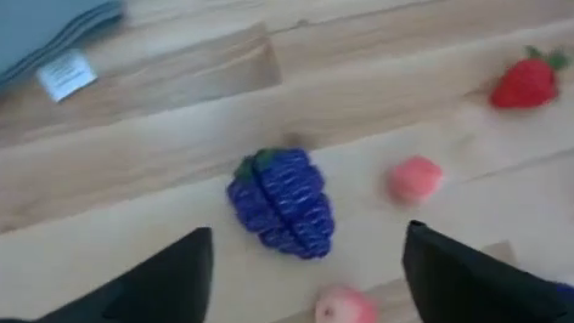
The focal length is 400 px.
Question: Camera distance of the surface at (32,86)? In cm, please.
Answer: 20.6 centimetres

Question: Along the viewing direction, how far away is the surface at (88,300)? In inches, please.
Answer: 2.5 inches

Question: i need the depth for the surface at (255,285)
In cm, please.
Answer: 21.9 centimetres

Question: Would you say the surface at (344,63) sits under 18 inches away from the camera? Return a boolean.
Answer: true

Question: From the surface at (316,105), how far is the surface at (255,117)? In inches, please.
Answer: 1.5 inches

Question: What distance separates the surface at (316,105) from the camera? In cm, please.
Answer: 24.1 centimetres

